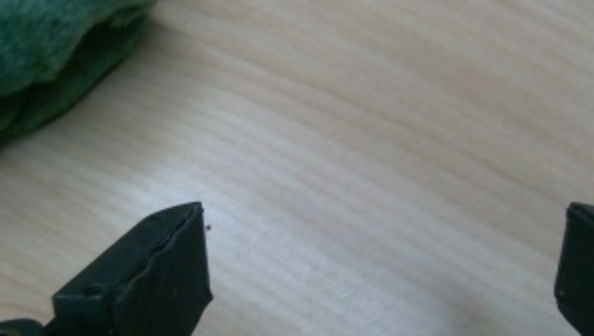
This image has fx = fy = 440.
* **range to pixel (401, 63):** 6.4in.
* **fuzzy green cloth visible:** Yes.
